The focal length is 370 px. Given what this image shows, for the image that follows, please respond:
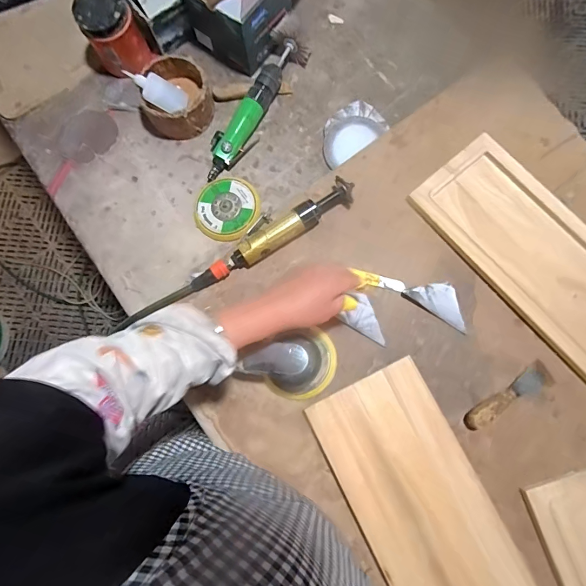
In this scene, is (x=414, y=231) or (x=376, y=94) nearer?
(x=414, y=231)

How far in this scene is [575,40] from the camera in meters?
1.644

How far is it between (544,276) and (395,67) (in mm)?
463

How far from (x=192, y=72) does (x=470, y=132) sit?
49.7 centimetres

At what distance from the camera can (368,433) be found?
0.534 meters

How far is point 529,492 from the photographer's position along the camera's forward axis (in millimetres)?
520

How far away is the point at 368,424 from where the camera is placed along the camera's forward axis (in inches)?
21.09

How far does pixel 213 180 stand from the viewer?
0.641 m

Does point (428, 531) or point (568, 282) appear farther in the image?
point (568, 282)

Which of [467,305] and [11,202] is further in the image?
[11,202]

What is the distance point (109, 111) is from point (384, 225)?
0.539 m

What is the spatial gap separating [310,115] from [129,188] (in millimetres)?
350

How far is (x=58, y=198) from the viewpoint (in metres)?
0.651

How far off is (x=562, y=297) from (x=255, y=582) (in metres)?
0.600

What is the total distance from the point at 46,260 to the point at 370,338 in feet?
4.479

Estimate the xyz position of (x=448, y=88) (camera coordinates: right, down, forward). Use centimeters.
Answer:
(28.4, -37.3, 67.2)

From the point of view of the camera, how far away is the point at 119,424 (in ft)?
1.121

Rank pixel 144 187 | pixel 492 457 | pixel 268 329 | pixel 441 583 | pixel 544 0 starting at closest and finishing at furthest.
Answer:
pixel 268 329
pixel 441 583
pixel 492 457
pixel 144 187
pixel 544 0

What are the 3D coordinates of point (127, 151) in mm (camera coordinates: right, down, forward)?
(-296, -254, 661)

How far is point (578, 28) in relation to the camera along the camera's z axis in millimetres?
1671

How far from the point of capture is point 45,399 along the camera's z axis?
27.8 cm

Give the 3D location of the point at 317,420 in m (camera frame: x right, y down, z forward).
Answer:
(0.036, 0.187, 0.541)

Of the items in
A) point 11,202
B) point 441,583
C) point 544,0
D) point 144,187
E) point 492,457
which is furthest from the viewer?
point 544,0
